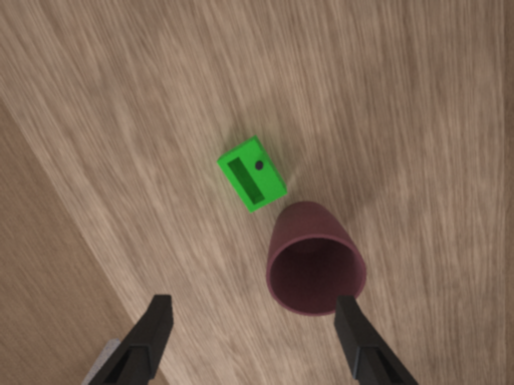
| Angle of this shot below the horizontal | 69° |
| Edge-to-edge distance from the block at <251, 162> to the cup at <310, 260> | 0.020 m |
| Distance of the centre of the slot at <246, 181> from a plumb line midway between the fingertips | 0.031 m |
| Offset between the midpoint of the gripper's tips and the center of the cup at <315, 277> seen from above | 0.104 m |
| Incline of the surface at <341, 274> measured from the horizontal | 85° |
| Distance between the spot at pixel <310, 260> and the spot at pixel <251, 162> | 0.144 m |
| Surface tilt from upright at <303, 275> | 6° |
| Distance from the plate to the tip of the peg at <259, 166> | 0.006 m |
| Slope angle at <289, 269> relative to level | 83° |
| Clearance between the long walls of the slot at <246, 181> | 0.015 m |
